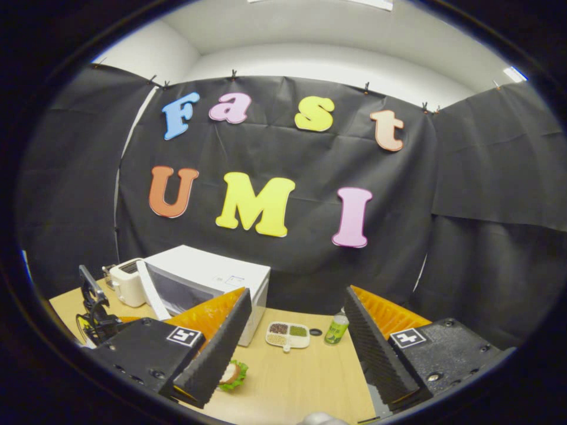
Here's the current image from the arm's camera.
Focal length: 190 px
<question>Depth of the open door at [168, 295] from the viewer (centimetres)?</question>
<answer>57.1 centimetres.</answer>
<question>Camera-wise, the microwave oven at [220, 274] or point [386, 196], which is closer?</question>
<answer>The microwave oven at [220, 274].</answer>
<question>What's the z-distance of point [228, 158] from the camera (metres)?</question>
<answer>0.898 metres.</answer>
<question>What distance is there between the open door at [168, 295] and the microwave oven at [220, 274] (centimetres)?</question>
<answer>27.8 centimetres.</answer>
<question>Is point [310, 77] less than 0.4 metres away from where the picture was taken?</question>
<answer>No.</answer>
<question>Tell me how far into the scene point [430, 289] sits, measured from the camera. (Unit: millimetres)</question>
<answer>626 millimetres.</answer>
